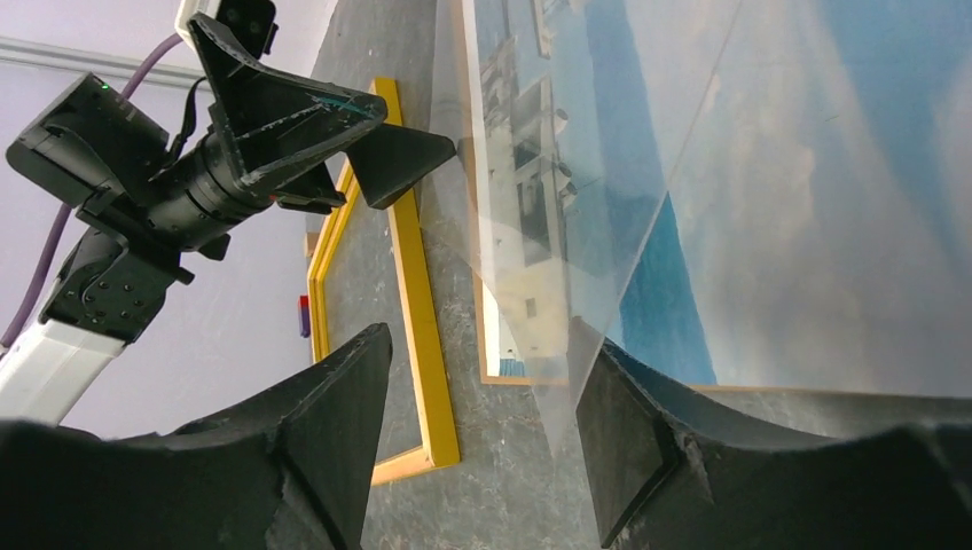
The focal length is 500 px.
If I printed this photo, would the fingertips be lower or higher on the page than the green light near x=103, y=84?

Lower

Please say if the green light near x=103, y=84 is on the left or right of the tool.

Left

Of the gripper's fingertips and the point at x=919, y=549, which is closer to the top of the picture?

The gripper's fingertips

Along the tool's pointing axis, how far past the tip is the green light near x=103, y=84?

Around 0.189 meters

